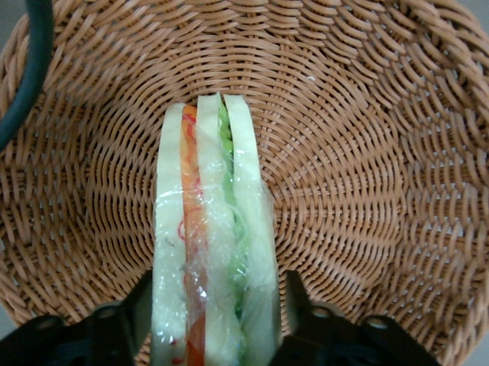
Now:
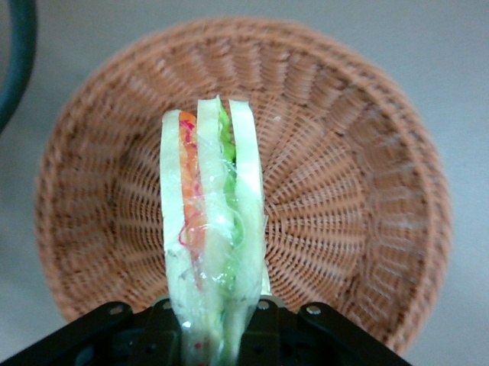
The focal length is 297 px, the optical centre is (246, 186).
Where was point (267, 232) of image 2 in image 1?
[279, 222]
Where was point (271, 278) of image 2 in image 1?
[278, 278]
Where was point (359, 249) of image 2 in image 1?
[387, 255]
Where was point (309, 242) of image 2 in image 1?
[330, 240]
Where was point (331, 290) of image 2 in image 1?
[345, 301]
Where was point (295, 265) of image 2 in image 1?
[307, 266]
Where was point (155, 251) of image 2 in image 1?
[134, 229]
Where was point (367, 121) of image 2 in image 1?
[431, 93]
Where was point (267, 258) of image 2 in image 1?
[273, 254]
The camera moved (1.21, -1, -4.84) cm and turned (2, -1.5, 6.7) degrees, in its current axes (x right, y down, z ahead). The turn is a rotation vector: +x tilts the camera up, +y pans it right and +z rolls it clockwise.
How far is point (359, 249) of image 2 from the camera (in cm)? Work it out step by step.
Same point in image 1: (387, 255)
Lens distortion: small
Without the rotation = (387, 255) rotated by (-2, 1.5, -6.7) degrees = (406, 249)
Shift in x = 406 - 359 = 47 px
Pixels from centre = 406 - 246 = 160 px
Depth = (focal length * move right - pixels from centre * move ahead) / shift = (297 * 1.21 - 160 * (-4.84)) / 47 = (359.37 - (-774.4)) / 47 = 1133.77 / 47 = 24.1 cm
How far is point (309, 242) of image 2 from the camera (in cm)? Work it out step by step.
Same point in image 1: (330, 240)
Lens distortion: small
Without the rotation = (330, 240) rotated by (-2, 1.5, -6.7) degrees = (345, 240)
Shift in x = 345 - 309 = 36 px
Pixels from centre = 345 - 246 = 99 px
Depth = (focal length * move right - pixels from centre * move ahead) / shift = (297 * 1.21 - 99 * (-4.84)) / 36 = (359.37 - (-479.16)) / 36 = 838.53 / 36 = 23.3 cm
